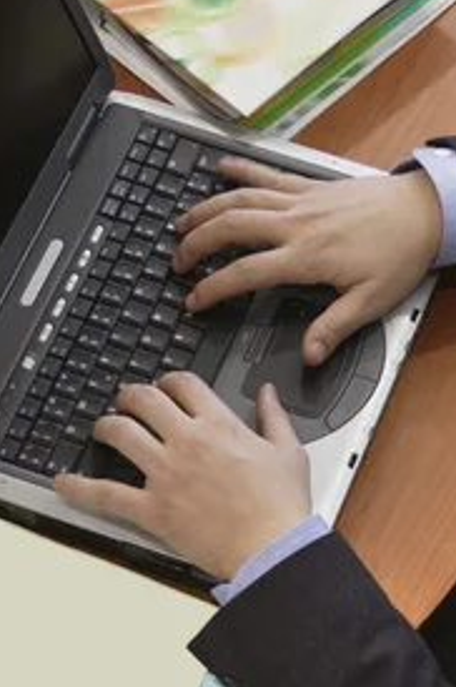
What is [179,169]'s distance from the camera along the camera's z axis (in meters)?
1.04

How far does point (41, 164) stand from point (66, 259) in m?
0.07

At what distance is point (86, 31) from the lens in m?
1.04

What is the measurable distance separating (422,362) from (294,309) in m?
0.10

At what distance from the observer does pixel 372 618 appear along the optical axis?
33.2 inches

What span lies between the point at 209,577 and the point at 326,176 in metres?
0.33

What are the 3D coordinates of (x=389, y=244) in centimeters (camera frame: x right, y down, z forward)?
(11, -7, 98)

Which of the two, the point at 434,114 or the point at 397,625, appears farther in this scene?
the point at 434,114

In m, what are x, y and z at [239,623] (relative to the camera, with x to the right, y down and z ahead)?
(0.01, 0.17, 0.84)

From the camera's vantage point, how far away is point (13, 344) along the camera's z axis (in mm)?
957

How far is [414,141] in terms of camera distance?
110 centimetres

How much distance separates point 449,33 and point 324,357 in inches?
13.8

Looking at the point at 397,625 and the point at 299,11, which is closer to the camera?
the point at 397,625

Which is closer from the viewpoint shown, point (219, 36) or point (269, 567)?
point (269, 567)

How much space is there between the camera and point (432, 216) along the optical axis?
1.00 meters

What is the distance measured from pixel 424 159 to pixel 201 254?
188 mm

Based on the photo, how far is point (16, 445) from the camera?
0.92 metres

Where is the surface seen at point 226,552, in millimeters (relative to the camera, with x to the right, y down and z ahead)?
(-1, 132, 860)

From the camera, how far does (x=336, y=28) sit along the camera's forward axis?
3.53ft

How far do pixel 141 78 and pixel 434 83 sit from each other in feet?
0.77

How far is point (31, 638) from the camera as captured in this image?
2.89 ft
